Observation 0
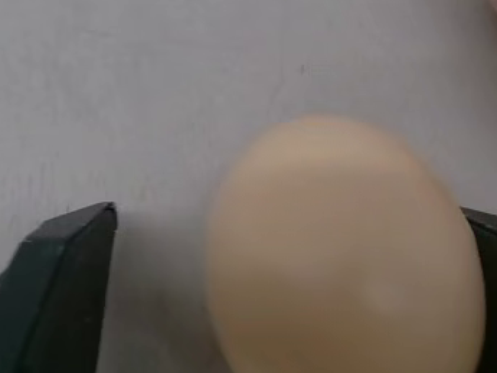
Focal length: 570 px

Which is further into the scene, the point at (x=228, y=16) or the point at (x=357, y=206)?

The point at (x=228, y=16)

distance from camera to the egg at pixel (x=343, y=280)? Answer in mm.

About 73 millimetres

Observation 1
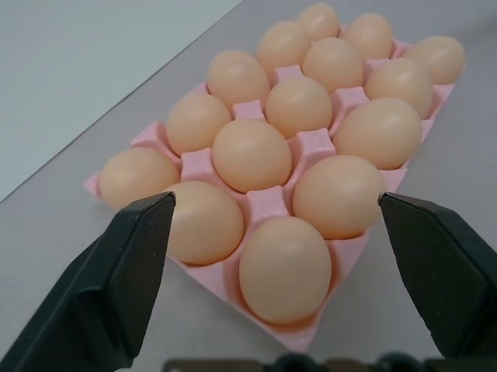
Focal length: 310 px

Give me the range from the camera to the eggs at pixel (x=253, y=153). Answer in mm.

About 144 millimetres

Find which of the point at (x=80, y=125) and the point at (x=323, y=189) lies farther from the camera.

The point at (x=80, y=125)

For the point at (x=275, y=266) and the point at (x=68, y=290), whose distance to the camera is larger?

The point at (x=275, y=266)

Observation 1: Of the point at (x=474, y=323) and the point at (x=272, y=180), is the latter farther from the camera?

Yes

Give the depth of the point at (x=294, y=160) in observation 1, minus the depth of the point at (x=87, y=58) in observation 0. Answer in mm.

39 millimetres

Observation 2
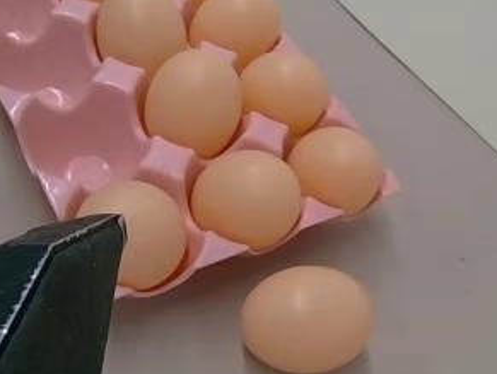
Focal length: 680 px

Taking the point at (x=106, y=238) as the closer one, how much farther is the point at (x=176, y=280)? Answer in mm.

About 147 millimetres

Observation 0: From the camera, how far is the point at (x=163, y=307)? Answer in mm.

About 98 millimetres

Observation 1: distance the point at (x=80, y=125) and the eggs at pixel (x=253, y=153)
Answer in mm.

About 153 millimetres

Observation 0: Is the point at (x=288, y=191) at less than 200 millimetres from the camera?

Yes

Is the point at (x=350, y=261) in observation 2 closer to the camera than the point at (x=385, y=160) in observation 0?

No

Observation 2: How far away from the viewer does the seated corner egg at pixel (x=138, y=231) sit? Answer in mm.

About 227 millimetres

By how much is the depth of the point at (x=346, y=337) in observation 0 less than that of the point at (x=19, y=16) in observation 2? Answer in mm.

255 millimetres

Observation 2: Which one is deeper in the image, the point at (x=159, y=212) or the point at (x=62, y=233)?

The point at (x=159, y=212)

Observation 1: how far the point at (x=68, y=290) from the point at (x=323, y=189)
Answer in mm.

About 106 millimetres

